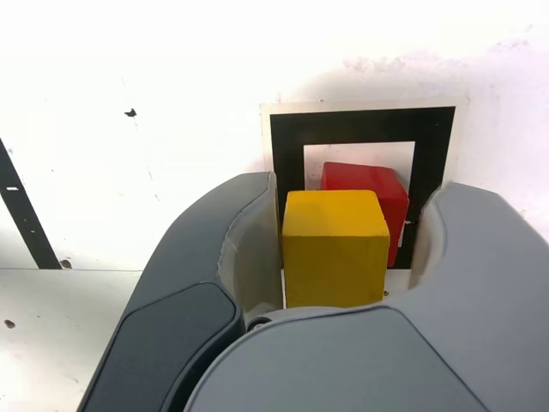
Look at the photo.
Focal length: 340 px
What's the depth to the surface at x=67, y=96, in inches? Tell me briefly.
The surface at x=67, y=96 has a depth from the camera of 7.5 in.
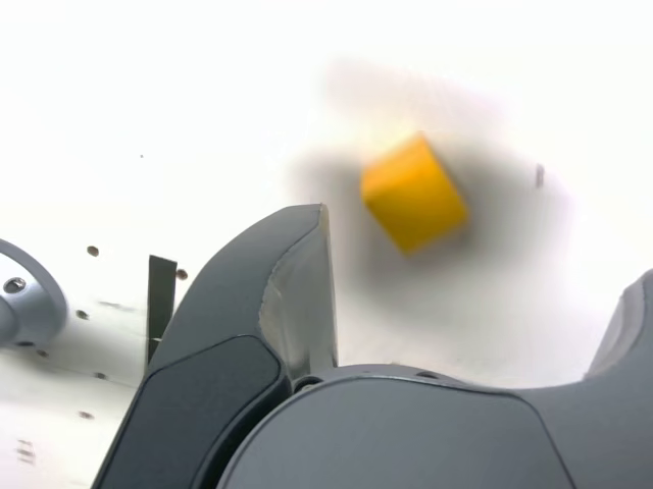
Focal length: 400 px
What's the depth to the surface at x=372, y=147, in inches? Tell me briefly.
The surface at x=372, y=147 has a depth from the camera of 8.8 in.
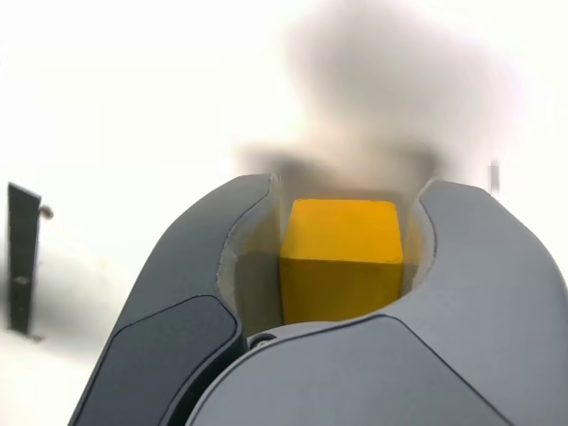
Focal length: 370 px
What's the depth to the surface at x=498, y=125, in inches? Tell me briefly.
The surface at x=498, y=125 has a depth from the camera of 5.9 in.
